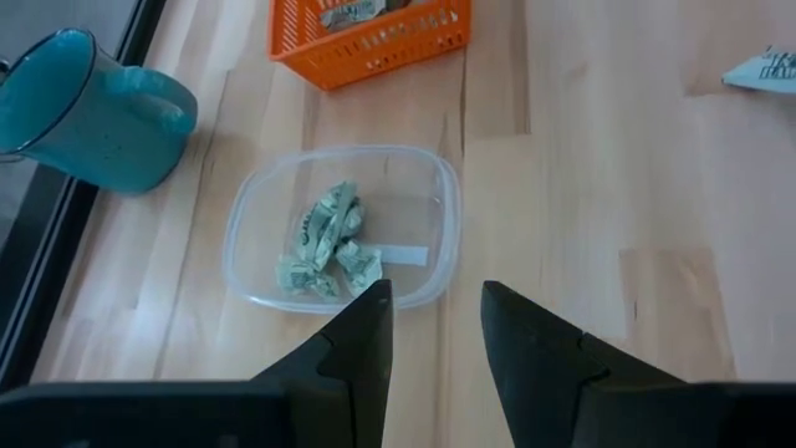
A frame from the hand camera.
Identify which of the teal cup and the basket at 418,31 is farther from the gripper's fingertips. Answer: The teal cup
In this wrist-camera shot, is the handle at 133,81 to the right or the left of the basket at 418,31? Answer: Left
